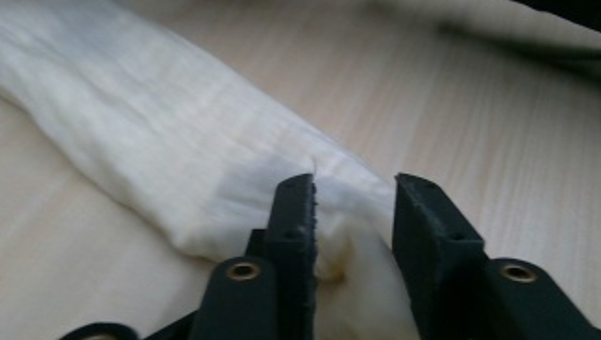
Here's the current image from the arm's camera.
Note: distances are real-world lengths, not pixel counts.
What distance separates pixel <505, 213> from pixel <459, 74>?
0.089 m
does the camera sit more than 0.09 m from pixel <463, 121>
(yes/no)
yes
Could you check if pixel <195, 119> is closer to the camera than 0.12 m? (yes/no)
no
the depth at pixel <505, 213>?
0.176 m
Depth estimate for pixel <583, 161>, please.
0.199 m
How far from the camera would you say pixel <459, 74> is?
0.225 m
